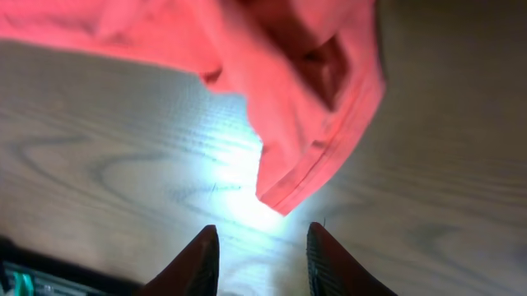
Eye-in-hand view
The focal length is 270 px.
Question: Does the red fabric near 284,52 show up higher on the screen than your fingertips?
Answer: Yes.

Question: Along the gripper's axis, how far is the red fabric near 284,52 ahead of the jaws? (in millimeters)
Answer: 130 millimeters.

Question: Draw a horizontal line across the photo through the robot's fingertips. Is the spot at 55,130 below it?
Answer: No.

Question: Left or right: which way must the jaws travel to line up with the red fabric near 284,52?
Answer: Right.

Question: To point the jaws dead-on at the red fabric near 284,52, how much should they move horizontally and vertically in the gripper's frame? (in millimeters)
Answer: Right by 16 millimeters and up by 54 millimeters.

